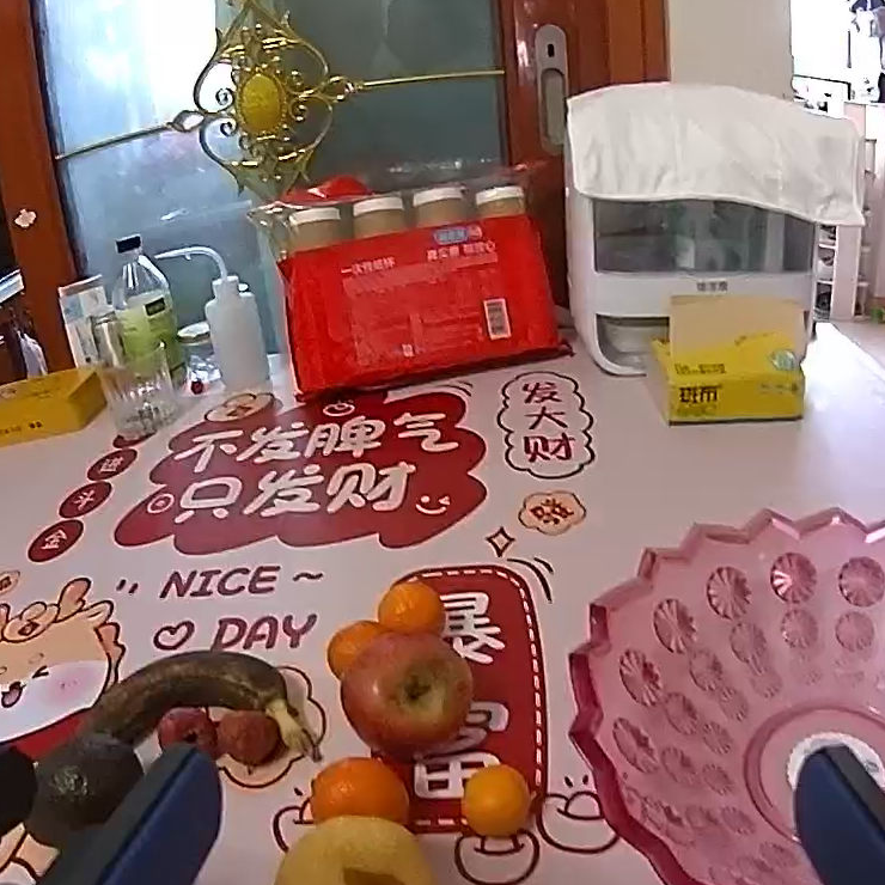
4.7 cm: is the red apple seen at (408, 683) wider than that?
yes
The red apple seen at (408, 683) from the pink plastic fruit bowl seen at (754, 646), distance, in cm? Reply in plain English.
18.9 cm or so.
how far away is the red apple seen at (408, 683) from the camera in this shot
(in cm) Reply in plain English.
The camera is 34.4 cm from the red apple seen at (408, 683).
